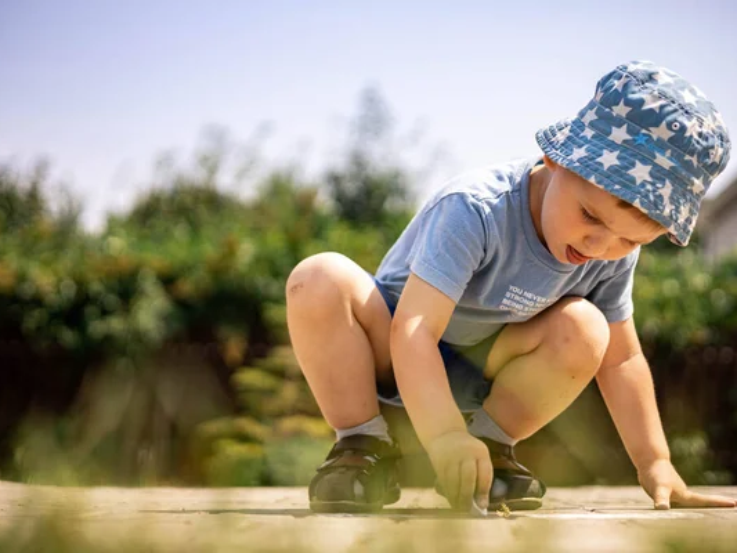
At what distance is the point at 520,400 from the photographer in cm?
244

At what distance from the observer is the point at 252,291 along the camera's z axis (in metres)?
6.45

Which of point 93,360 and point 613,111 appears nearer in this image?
point 613,111

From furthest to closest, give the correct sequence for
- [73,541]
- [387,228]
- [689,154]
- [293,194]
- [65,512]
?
1. [293,194]
2. [387,228]
3. [689,154]
4. [65,512]
5. [73,541]

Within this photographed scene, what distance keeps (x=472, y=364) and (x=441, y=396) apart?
0.64 metres

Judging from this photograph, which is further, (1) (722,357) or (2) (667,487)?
(1) (722,357)

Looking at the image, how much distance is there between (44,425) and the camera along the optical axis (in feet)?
20.8

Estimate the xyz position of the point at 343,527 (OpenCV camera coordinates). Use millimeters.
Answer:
(-40, 400, 1425)

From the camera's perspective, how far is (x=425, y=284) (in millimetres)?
2083

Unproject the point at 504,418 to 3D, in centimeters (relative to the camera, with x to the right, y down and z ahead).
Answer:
(37, 39, 246)

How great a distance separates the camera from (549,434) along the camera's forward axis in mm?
6245

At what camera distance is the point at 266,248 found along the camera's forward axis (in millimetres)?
6617

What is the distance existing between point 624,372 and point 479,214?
2.36ft

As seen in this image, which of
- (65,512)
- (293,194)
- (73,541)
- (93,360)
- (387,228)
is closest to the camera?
(73,541)

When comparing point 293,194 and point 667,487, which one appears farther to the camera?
point 293,194

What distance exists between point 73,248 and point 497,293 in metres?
5.34

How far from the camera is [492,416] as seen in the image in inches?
97.4

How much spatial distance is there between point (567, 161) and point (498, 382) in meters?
0.71

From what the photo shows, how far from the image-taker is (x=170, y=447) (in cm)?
644

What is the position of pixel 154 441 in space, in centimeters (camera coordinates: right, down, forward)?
(-154, 119, 644)

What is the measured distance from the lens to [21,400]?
6.60 metres

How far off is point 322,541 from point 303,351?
1171 mm

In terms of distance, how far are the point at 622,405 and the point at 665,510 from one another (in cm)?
48
